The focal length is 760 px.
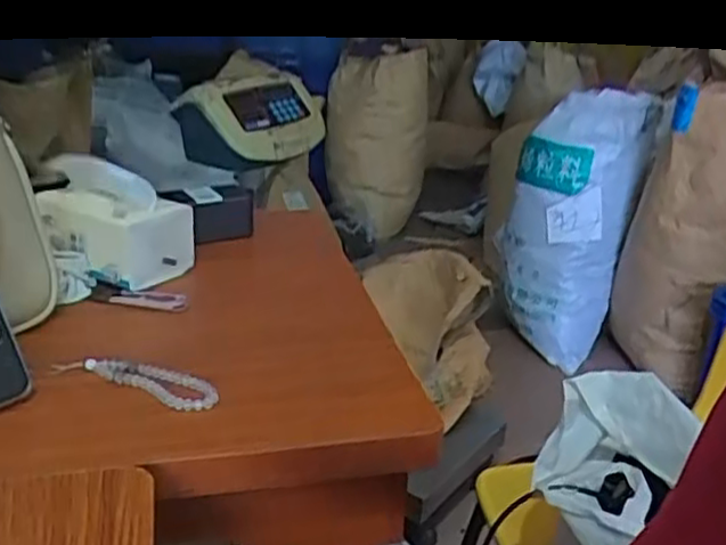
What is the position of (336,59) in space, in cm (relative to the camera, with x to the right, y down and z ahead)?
(-7.8, -63.2, 226.6)

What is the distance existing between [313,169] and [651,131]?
88.8 centimetres

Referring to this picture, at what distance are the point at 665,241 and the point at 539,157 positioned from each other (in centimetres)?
31.2

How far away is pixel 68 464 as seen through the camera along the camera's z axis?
0.481 meters

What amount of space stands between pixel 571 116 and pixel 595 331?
0.486 m

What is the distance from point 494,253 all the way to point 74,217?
5.173 ft

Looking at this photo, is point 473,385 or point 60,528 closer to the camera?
point 60,528

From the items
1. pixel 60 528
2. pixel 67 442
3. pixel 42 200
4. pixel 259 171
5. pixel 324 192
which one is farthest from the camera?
pixel 324 192

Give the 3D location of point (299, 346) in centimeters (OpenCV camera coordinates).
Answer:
(-5.0, 5.8, 60.2)

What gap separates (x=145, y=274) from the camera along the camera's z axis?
2.328 feet

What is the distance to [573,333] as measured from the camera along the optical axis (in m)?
1.715

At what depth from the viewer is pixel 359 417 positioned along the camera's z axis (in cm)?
55.4

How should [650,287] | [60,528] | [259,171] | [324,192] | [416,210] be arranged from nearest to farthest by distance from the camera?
[60,528] < [259,171] < [650,287] < [324,192] < [416,210]

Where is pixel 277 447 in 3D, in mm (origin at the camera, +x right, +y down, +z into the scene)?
(-57, 117, 507)

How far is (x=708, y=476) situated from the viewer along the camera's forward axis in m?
0.322

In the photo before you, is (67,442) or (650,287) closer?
(67,442)

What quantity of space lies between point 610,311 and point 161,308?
1.265 m

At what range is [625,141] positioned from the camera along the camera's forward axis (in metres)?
1.605

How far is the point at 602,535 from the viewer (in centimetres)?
65.4

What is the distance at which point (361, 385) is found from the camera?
0.576m

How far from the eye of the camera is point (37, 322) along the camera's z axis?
625mm

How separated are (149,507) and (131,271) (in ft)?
1.007

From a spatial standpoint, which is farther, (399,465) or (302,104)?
(302,104)
